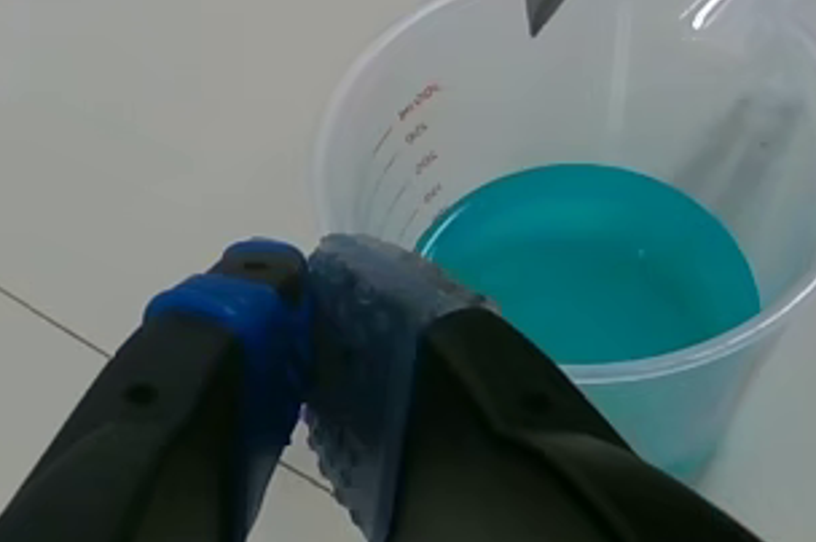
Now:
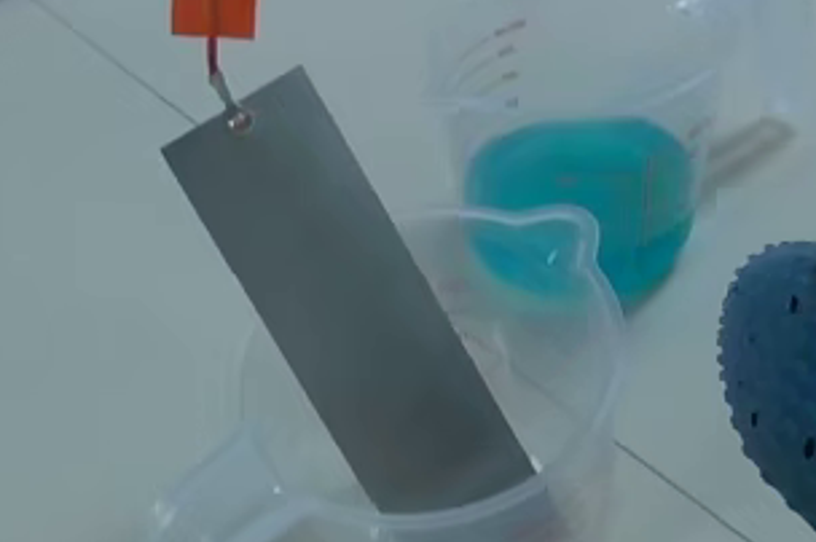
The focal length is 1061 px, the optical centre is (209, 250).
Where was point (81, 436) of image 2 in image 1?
out of view
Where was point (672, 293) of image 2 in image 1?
[748, 447]
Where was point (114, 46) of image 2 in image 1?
out of view
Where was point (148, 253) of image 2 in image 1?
out of view
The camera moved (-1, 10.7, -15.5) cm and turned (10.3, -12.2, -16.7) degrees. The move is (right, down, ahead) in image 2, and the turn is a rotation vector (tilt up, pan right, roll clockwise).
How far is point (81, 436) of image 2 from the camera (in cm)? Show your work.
Same point in image 1: out of view, so can't triangulate
Depth by eye ≈ 36.9 cm
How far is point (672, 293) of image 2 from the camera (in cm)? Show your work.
Same point in image 1: (748, 447)
Lens distortion: small
Corrected for the turn = (748, 447) rotated by (-10.3, 12.2, 16.7) degrees = (989, 919)
Parallax in y = 919 − 293 = 626 px
Pixels from centre = 919 − 250 = 669 px
Depth = (focal length × move down − pixels from centre × move ahead) / parallax = (1061 × 10.7 − 669 × (-15.5)) / 626 = (11352.7 − (-10369.5)) / 626 = 21722.2 / 626 = 34.7 cm
